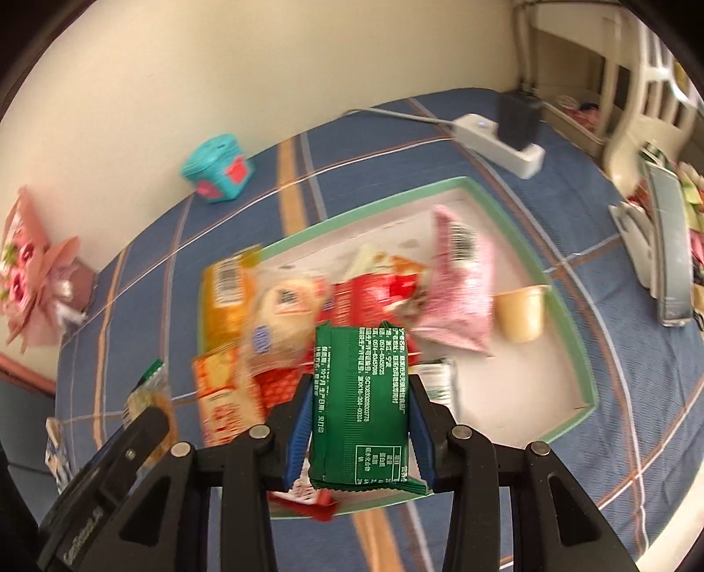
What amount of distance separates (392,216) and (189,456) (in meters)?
0.248

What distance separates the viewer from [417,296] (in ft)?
0.639

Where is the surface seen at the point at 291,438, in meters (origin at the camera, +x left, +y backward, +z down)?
(0.021, -0.076, 0.040)

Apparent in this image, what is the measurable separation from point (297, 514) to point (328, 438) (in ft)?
0.360

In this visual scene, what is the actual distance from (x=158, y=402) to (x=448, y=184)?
11.52 inches

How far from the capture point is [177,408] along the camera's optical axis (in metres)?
0.237

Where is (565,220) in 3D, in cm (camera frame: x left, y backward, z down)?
(-21.7, -20.9, -9.3)

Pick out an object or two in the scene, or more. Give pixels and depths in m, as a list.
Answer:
- dark green wrapper [361,409]: 0.104 m
- white power strip [497,143]: 0.239 m
- orange packet [226,299]: 0.210 m
- pink bag [460,286]: 0.164 m
- small pale cup [521,317]: 0.161 m

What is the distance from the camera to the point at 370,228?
0.842 feet

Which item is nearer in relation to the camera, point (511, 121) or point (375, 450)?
point (375, 450)

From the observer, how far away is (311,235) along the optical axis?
0.817ft

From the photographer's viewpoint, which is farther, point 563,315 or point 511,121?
point 511,121

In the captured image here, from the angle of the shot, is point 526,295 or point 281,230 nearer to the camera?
point 526,295

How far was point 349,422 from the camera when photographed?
102 mm

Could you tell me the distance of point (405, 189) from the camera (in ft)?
0.886

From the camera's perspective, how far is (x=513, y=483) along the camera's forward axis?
62 mm

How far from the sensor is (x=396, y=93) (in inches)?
14.25

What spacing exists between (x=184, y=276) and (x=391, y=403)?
335 millimetres
